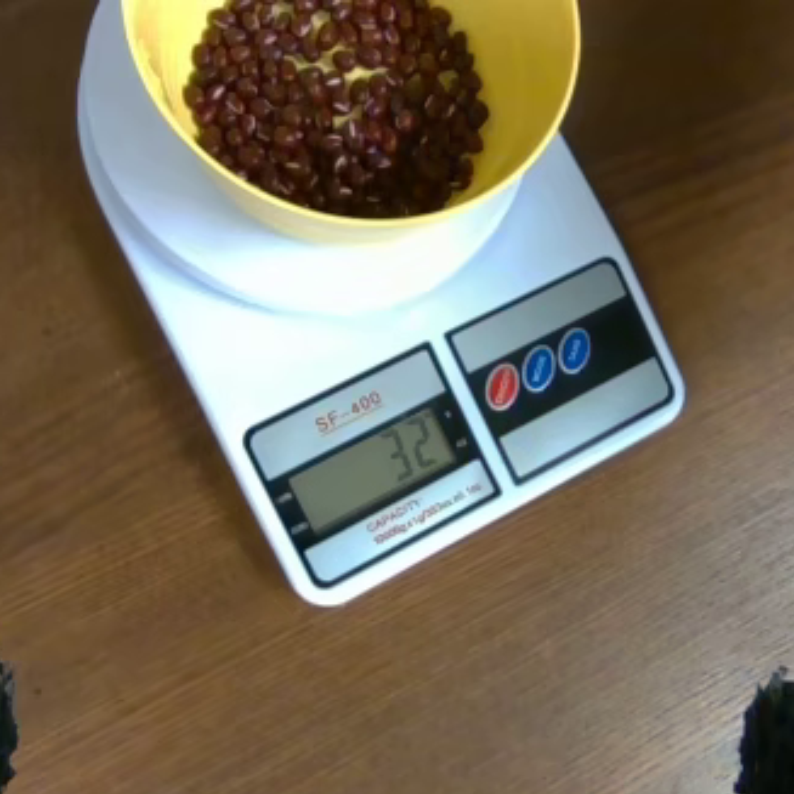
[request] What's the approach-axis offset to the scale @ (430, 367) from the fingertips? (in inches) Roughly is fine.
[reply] About 7 in.
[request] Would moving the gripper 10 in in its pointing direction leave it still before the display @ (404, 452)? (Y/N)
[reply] N.
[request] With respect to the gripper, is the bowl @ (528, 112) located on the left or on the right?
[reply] Right.
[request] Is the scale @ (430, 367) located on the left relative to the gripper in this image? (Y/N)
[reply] N.
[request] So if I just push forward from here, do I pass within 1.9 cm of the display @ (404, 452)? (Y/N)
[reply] N.
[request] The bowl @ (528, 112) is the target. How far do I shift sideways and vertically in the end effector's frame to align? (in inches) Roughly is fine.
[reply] 2 in right / 2 in up.
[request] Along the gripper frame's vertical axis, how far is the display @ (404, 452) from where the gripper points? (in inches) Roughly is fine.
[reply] 2 in down.
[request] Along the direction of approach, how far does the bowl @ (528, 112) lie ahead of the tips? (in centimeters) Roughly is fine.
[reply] About 17 cm.
